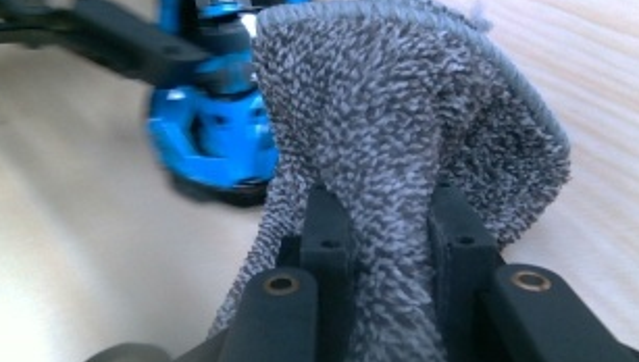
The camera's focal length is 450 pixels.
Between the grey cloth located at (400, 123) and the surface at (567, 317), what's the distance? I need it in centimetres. Approximately 4.4 centimetres.
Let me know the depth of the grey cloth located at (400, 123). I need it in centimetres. Approximately 8.6 centimetres.
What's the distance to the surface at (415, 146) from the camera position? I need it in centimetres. Approximately 8.5 centimetres.
